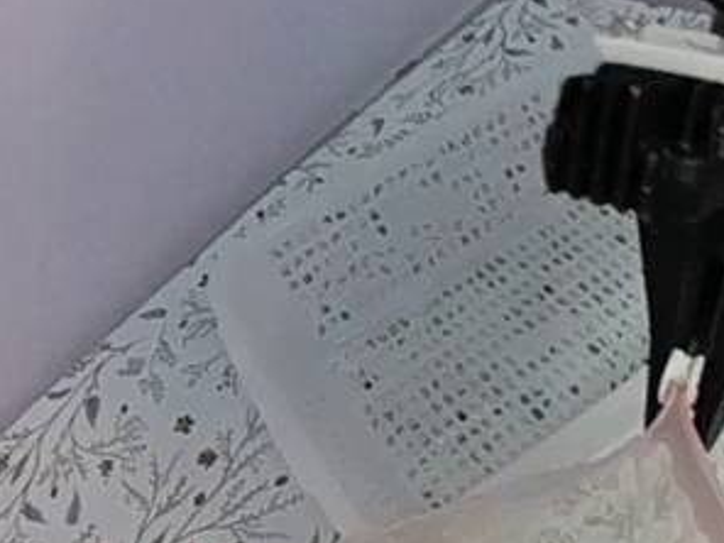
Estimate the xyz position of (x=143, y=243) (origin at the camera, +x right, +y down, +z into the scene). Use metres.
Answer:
(-0.191, -0.022, 0.715)

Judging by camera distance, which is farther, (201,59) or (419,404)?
(201,59)

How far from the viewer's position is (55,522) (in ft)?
1.92

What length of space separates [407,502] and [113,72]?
39.7 centimetres

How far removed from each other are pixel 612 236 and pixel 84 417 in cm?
43.7

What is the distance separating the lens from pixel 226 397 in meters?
0.61

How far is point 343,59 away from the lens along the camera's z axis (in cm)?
80.0

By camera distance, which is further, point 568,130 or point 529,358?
point 529,358

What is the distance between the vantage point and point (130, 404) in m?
0.64

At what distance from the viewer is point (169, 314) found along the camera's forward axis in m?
0.70

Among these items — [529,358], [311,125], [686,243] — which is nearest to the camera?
[686,243]

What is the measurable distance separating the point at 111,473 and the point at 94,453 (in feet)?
0.09

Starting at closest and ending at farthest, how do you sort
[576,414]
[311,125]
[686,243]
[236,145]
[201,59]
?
[686,243]
[576,414]
[201,59]
[236,145]
[311,125]

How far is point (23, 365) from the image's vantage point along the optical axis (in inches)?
26.39

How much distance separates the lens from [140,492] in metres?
0.58

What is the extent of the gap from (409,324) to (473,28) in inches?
15.66

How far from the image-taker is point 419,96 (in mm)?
798

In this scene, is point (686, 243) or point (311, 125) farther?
point (311, 125)

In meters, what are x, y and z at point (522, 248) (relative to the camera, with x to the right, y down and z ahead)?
(0.120, -0.017, 0.616)

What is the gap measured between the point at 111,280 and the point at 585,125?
614 mm

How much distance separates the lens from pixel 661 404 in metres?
0.23

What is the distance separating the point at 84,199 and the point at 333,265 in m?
0.23

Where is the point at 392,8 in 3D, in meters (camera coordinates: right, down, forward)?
(0.028, -0.265, 0.815)
